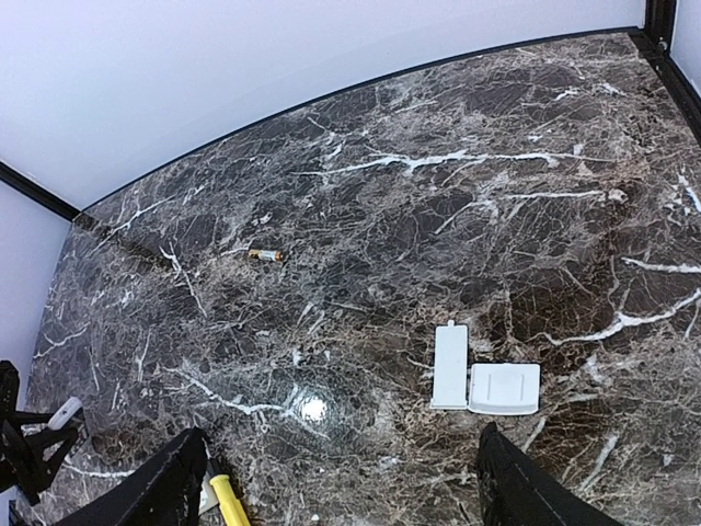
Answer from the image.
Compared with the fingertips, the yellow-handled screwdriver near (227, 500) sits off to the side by 99 millimeters to the left.
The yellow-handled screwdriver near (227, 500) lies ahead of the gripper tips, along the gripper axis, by 96 millimeters.
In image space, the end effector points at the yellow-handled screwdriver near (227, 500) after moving down.
